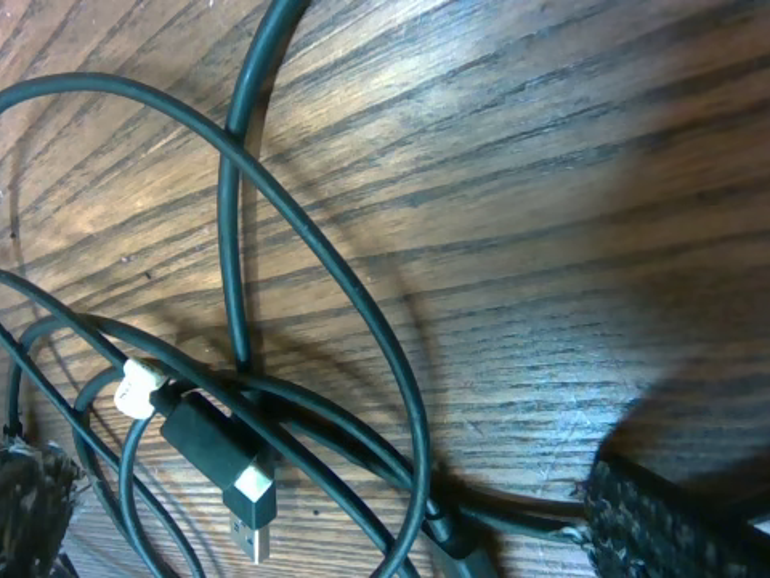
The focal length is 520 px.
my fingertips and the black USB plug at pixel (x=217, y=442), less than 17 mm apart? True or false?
False.

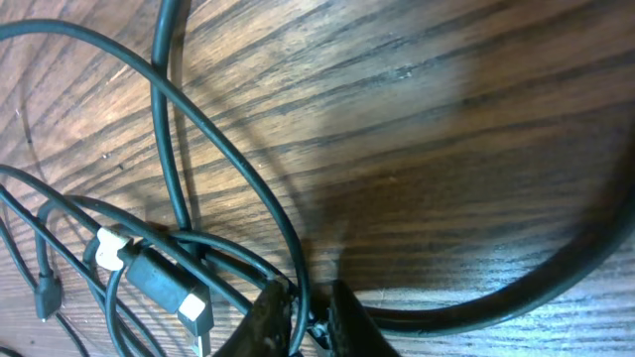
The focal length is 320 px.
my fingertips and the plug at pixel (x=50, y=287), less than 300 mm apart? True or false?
True.

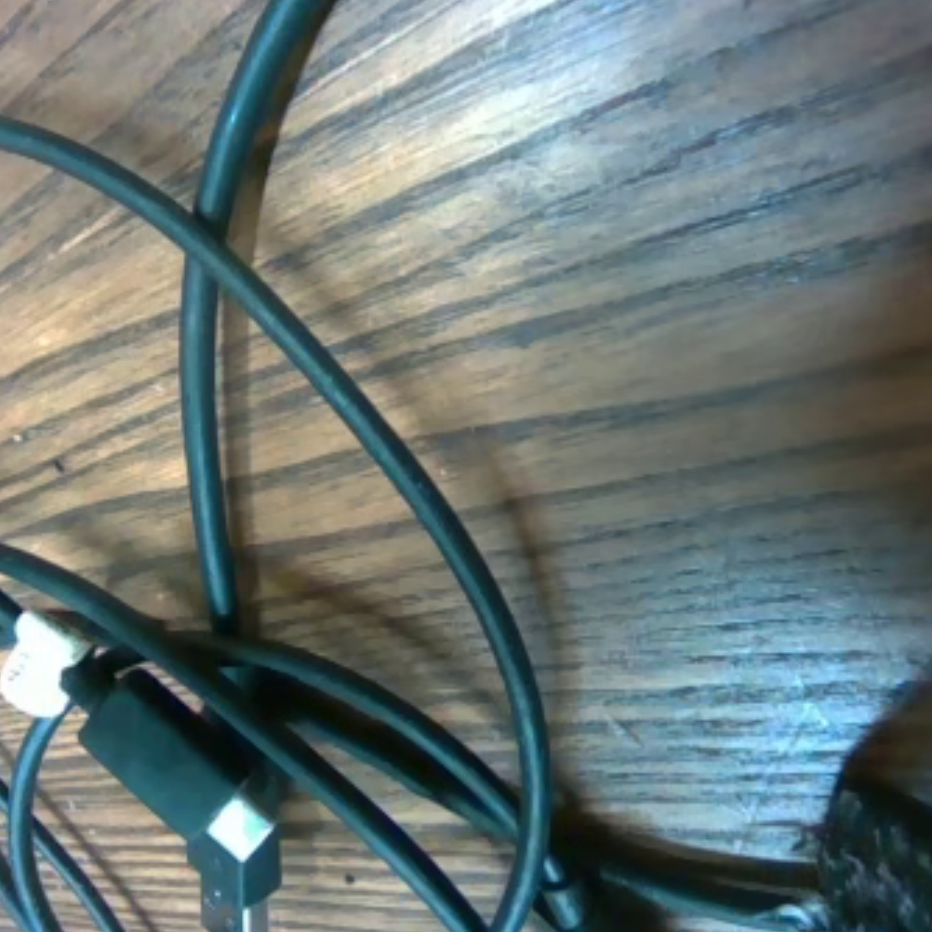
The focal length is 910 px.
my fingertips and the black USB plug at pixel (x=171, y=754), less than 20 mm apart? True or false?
False.

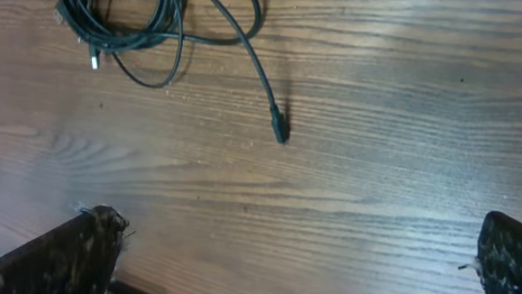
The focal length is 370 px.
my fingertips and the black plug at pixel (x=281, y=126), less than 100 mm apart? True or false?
False.

